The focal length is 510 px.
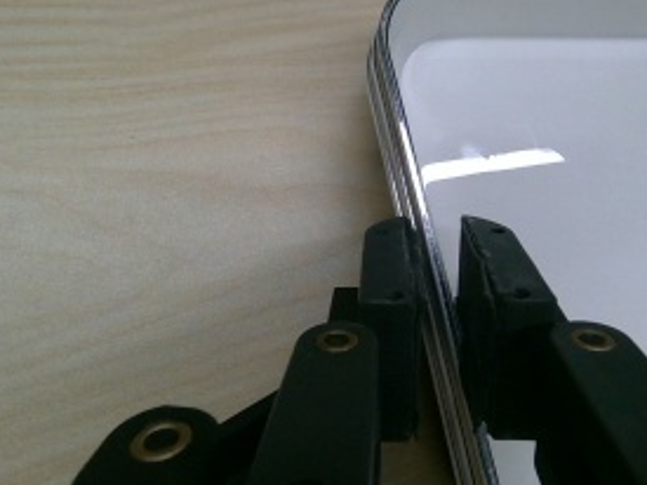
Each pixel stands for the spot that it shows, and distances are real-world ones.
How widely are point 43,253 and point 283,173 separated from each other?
56 mm

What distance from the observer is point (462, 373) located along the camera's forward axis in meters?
0.083

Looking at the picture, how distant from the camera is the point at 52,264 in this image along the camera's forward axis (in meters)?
0.119

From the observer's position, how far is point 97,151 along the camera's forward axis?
13.1 cm

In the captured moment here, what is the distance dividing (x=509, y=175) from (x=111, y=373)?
0.342 ft

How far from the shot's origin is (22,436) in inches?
4.18

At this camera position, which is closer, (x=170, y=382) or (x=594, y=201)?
(x=170, y=382)

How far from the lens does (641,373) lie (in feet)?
0.191

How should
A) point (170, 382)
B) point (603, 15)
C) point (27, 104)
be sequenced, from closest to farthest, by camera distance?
point (170, 382) → point (27, 104) → point (603, 15)

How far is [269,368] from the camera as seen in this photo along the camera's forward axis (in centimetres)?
11.6

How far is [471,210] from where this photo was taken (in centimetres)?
12.2

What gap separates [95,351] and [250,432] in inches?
2.27

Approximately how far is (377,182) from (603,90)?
3.35 inches

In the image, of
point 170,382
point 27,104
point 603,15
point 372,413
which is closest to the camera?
point 372,413

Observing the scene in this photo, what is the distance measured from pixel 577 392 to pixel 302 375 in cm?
3.4

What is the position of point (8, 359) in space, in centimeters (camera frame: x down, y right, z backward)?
(2.3, -6.2, -11.1)

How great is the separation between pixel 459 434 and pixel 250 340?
54 millimetres

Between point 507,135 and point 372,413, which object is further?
point 507,135

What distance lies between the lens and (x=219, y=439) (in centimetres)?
6.4

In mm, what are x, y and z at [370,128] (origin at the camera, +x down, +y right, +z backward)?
(-32, 14, -143)

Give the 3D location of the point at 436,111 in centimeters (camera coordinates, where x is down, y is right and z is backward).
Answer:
(-3.6, 3.1, -13.7)

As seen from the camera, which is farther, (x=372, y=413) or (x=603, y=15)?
(x=603, y=15)

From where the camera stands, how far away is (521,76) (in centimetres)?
15.1
